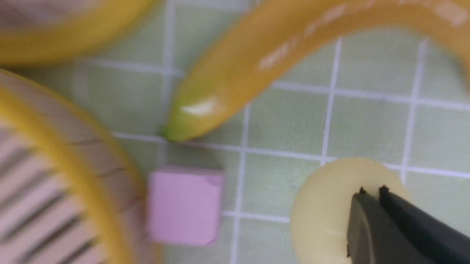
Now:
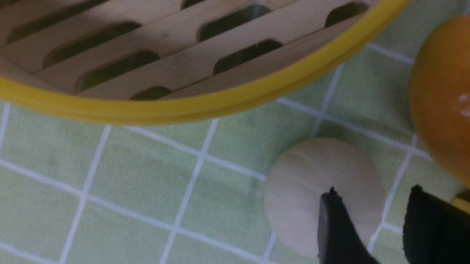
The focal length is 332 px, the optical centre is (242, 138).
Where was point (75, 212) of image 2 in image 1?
out of view
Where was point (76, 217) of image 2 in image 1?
out of view
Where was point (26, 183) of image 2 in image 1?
out of view
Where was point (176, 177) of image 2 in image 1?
out of view
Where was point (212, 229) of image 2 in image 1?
out of view
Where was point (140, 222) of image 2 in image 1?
out of view
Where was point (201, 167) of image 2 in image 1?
out of view
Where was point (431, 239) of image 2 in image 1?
on the gripper
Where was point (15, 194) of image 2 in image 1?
out of view
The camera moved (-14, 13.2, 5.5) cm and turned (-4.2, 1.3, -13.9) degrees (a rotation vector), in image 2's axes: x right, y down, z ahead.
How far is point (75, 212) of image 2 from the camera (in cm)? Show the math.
In image 1: out of view, so can't triangulate
Depth: about 19.2 cm
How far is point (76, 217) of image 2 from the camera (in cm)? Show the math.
In image 1: out of view, so can't triangulate
Depth: about 19.3 cm
